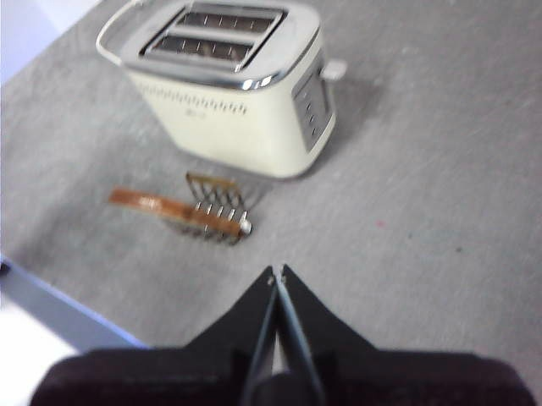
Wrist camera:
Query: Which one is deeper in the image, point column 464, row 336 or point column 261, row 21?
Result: point column 261, row 21
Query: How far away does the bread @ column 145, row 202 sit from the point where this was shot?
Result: about 39.2 centimeters
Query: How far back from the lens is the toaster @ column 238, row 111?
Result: about 42.8 centimeters
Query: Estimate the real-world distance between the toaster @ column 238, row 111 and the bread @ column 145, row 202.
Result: about 14.2 centimeters
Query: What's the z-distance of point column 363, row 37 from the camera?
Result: about 67.2 centimeters
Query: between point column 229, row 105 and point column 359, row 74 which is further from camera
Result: point column 359, row 74
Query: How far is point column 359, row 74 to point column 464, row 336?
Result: about 42.4 centimeters
